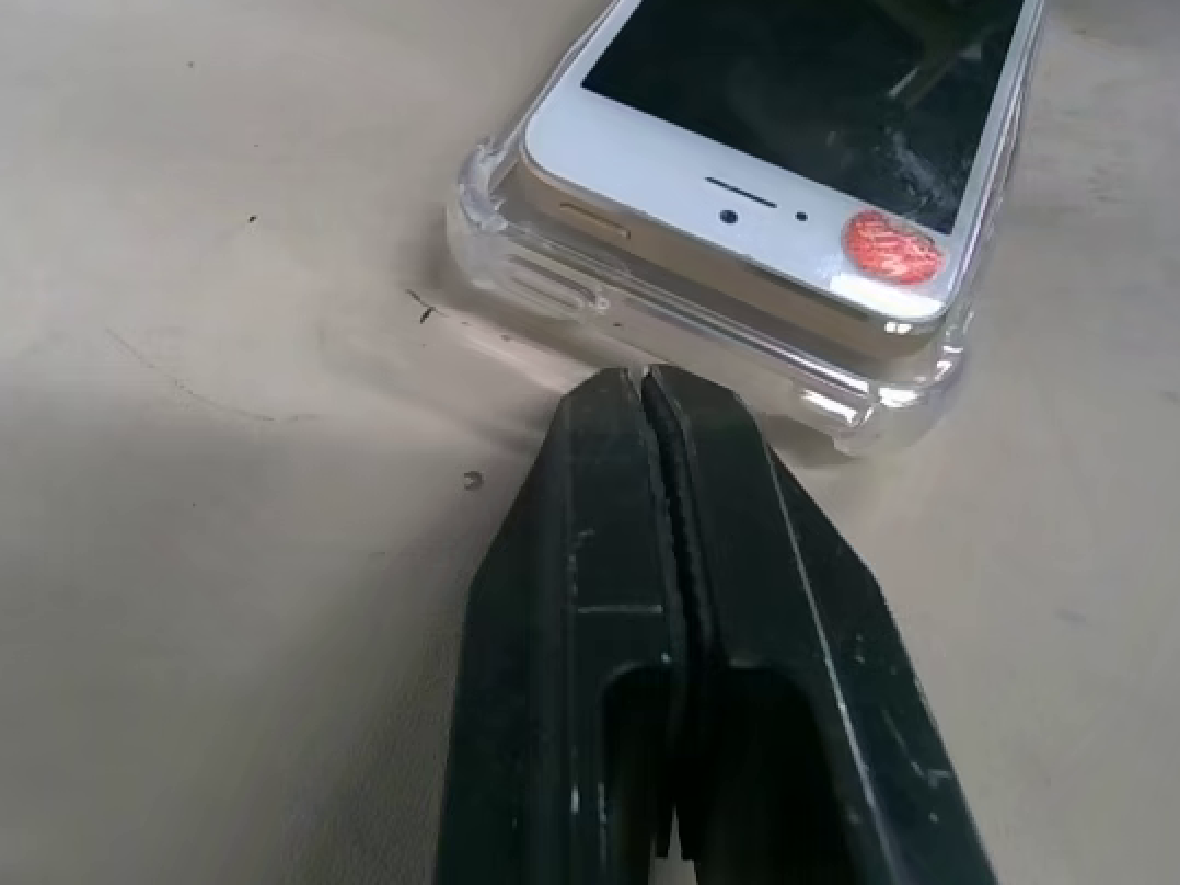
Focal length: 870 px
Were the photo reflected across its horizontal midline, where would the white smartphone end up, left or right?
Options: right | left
right
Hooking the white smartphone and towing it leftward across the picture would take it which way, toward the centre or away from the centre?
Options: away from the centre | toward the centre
toward the centre
